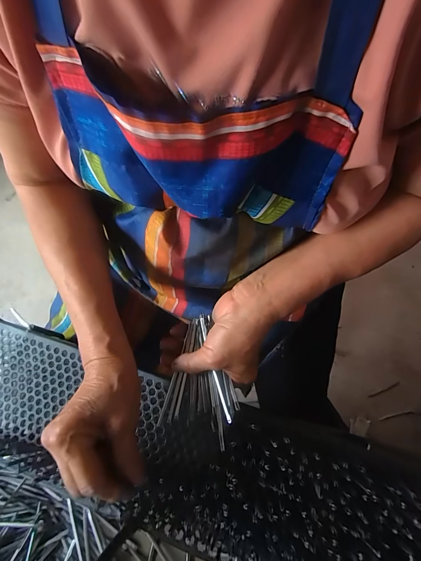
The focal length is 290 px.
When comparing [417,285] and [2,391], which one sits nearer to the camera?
[2,391]

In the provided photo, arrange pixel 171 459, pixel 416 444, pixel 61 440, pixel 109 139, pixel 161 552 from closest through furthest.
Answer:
pixel 109 139 < pixel 61 440 < pixel 171 459 < pixel 161 552 < pixel 416 444

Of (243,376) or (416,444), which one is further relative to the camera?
(416,444)

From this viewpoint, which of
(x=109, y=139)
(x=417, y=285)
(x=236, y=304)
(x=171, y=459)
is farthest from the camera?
(x=417, y=285)

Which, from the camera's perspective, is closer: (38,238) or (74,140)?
(74,140)

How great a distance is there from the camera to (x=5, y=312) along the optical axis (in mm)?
1032

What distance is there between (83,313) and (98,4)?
9.35 inches

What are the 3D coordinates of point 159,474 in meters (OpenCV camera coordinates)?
(-0.056, 0.211, 0.315)

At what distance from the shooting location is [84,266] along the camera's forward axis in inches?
11.85

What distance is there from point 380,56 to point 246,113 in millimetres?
65

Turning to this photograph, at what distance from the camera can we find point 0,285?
106.3cm

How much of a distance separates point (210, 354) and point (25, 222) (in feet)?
3.99

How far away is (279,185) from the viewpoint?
207 millimetres

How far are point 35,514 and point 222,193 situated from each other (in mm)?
471

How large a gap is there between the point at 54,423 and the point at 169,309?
23.6 centimetres

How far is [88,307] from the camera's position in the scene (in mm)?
290

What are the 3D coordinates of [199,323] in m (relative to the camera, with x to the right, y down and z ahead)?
(-0.013, 0.048, 0.327)

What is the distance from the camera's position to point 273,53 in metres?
0.14

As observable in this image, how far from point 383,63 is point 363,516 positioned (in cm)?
34.0

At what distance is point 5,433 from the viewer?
344 mm

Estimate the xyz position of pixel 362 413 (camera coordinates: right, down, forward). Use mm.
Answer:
(448, 392, 848)

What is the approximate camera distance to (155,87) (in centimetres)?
17.1

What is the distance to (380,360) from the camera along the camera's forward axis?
0.90 m
